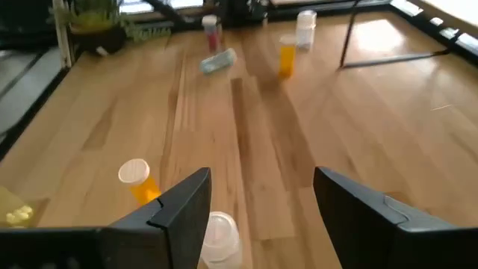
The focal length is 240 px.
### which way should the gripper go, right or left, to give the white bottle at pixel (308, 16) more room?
left

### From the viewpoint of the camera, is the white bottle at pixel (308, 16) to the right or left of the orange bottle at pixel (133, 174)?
right

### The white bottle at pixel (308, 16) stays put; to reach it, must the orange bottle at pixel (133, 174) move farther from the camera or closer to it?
farther

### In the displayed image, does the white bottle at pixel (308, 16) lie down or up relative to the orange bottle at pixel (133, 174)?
up

